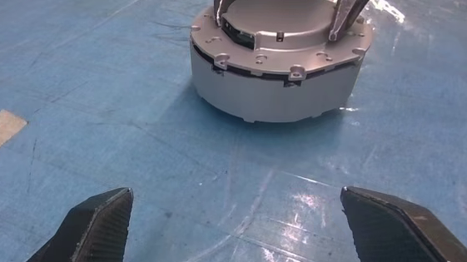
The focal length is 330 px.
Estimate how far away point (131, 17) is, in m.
0.28
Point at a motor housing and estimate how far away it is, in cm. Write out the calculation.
Position in the image: (267, 94)
Edges: (191, 56), (363, 56)
Size in the image = 363 - 191 = 172 px
Real size ~ 8.3 cm
Distance = focal length * real size / size in the image = 330 * 8.3 / 172 = 15.9 cm
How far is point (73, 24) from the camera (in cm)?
27.6
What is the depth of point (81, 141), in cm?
17.9
